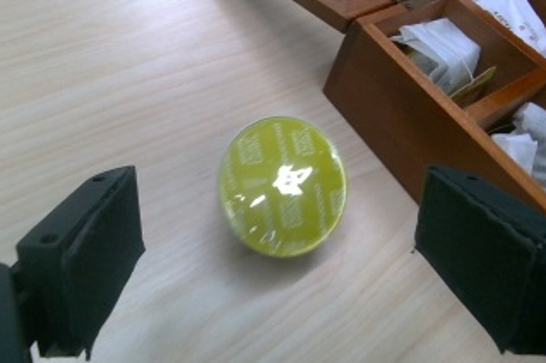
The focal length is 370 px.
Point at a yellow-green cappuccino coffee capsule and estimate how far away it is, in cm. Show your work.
Position in the image: (281, 178)
Opposite edges: (283, 117), (283, 255)
Span in pixels = 255 - 117 = 138 px
Real span ≈ 5.2 cm
Distance from the camera = focal length · real span / span in pixels = 370 · 5.2 / 138 = 13.9 cm
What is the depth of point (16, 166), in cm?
16.5
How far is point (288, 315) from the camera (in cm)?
14.8
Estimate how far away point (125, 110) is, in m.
0.188
